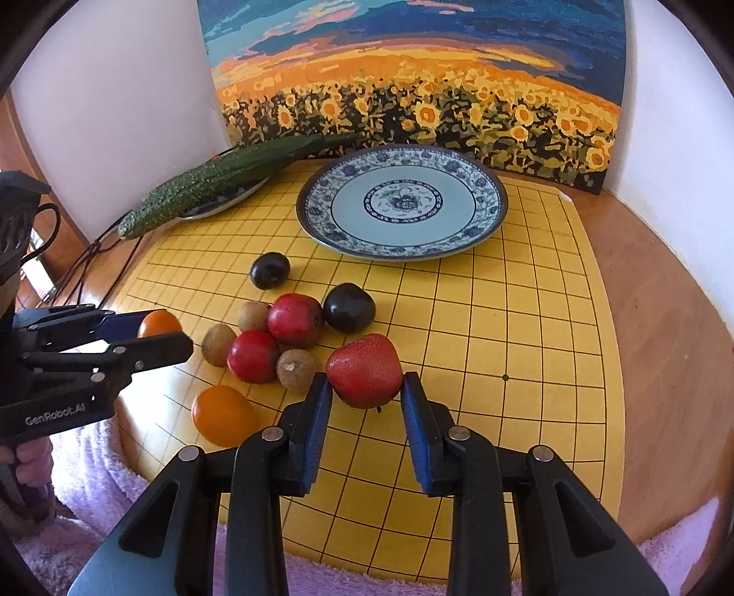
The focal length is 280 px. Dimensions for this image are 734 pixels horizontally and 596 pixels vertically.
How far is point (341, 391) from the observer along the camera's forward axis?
108 mm

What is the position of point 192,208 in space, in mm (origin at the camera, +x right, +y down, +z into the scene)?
(-195, -110, 257)

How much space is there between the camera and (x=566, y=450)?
0.108m

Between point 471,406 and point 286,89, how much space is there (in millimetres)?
364

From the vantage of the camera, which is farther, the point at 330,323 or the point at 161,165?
the point at 161,165

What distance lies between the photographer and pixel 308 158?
0.326m

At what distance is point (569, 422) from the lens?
116mm

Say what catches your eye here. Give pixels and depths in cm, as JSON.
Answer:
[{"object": "red fruit", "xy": [364, 370], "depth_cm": 10.5}]

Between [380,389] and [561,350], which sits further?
[561,350]

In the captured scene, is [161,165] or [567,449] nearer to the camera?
[567,449]

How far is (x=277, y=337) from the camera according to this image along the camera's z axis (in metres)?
0.148

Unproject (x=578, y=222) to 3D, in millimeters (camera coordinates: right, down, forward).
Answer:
(197, -80, 202)

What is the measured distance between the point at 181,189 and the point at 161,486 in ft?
0.960

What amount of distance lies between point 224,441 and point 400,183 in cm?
24.6

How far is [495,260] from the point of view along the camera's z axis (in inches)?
7.33

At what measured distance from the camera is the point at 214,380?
0.159 meters

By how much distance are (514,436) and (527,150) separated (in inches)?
11.02

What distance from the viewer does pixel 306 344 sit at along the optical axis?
151 mm
